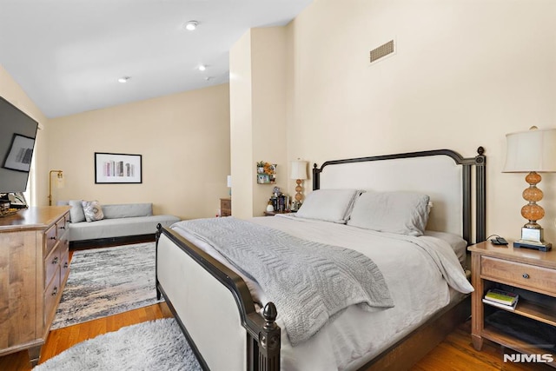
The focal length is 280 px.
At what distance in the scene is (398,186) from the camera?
2.67 m

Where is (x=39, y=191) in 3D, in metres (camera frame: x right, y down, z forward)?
(-3.84, 0.10, 4.44)

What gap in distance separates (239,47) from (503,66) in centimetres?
340

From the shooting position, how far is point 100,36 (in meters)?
2.85

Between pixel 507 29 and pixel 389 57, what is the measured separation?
0.97 metres

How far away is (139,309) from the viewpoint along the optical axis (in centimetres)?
244

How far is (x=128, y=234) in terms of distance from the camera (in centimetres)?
507

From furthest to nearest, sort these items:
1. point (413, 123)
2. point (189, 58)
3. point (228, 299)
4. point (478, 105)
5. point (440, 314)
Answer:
point (189, 58) → point (413, 123) → point (478, 105) → point (440, 314) → point (228, 299)

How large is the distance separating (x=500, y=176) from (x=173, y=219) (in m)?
5.31

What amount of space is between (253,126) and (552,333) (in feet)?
11.8

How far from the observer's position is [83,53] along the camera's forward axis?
10.2 feet

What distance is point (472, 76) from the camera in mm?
2193

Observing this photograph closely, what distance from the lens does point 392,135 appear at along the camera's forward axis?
2.78 metres

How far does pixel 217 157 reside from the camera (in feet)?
22.3

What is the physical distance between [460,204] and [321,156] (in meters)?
1.77

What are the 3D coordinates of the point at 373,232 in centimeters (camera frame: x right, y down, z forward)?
(75, 37, 215)

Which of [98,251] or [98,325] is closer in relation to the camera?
[98,325]

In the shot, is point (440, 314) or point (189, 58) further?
point (189, 58)

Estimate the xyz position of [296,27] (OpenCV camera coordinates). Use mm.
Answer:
(274, -2318, 4039)

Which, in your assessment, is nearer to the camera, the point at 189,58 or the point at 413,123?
the point at 413,123

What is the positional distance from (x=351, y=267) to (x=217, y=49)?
412 centimetres

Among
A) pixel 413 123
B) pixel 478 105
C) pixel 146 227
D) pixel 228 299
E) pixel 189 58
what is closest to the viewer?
pixel 228 299

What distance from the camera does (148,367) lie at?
165 cm
